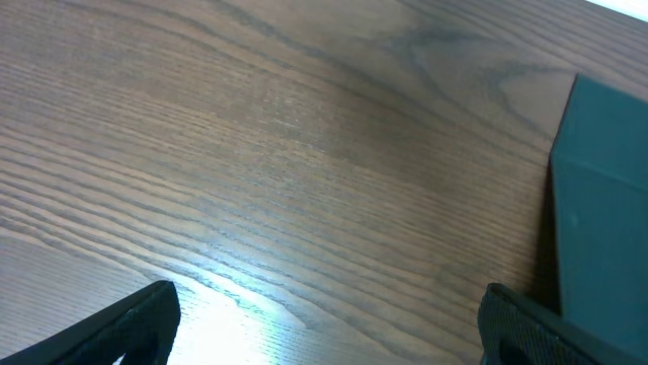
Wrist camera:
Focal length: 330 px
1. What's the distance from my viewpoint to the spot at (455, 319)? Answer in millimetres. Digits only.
278
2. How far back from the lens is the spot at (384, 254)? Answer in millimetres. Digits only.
278
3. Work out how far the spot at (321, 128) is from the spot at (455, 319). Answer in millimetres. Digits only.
199
